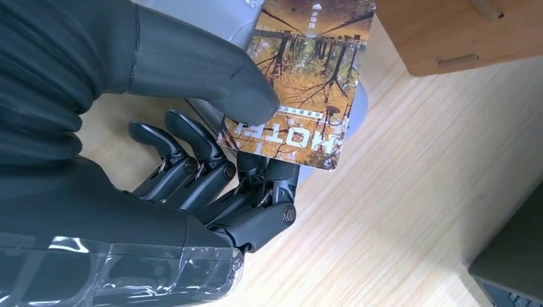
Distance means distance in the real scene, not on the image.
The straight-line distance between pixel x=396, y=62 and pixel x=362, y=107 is 1.8 inches.
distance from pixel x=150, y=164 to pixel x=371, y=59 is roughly 6.5 inches
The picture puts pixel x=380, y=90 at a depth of 7.8 inches.
